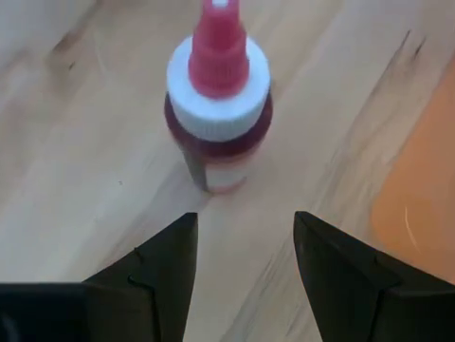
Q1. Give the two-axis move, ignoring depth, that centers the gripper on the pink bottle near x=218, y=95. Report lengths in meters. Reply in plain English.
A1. Adjust 0.011m to the left and 0.047m up.

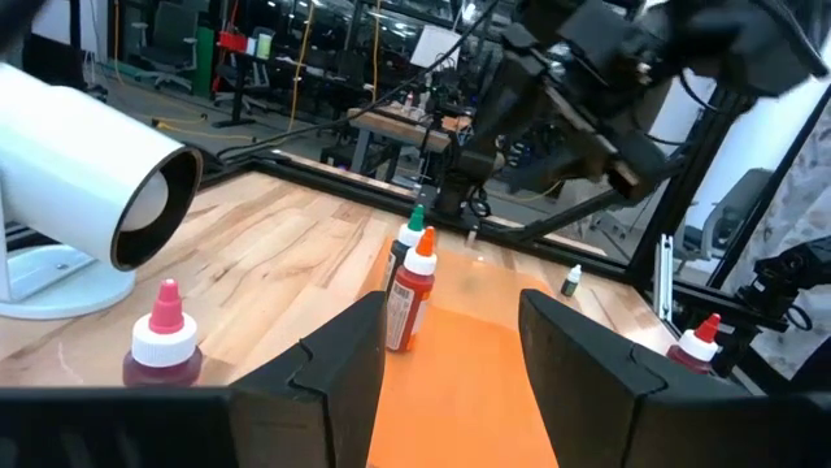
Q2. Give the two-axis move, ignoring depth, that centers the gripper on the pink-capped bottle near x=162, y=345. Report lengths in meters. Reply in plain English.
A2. Adjust 0.132m to the left and 0.060m down.

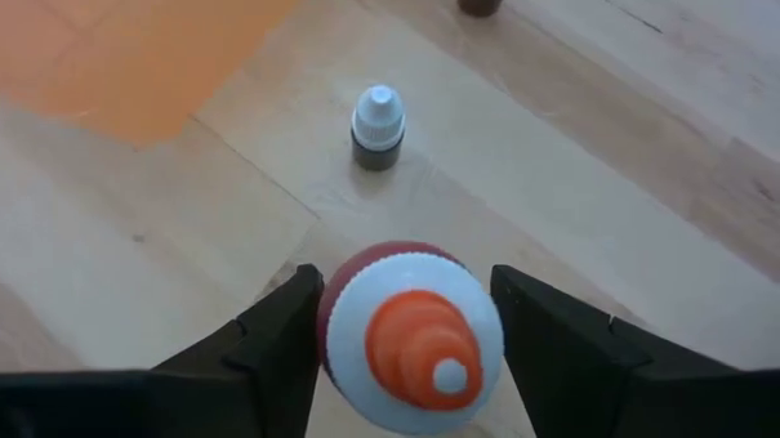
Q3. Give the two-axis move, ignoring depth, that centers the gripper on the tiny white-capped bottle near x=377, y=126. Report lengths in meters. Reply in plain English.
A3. Adjust 0.008m to the left and 0.034m up.

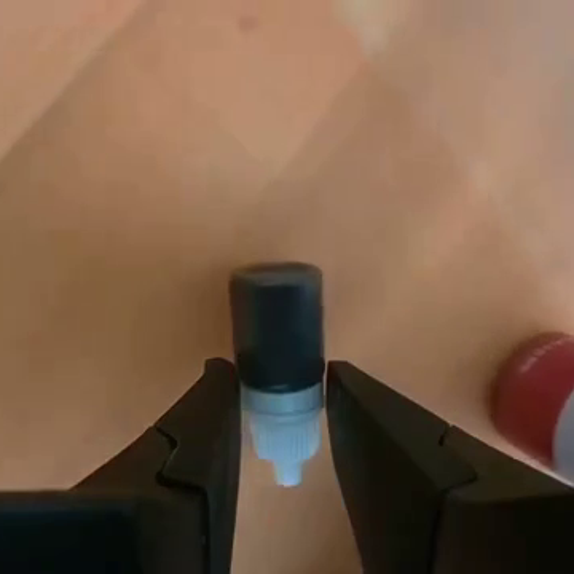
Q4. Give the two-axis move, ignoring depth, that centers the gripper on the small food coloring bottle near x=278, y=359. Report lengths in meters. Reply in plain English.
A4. Adjust 0.003m to the left and 0.011m up.

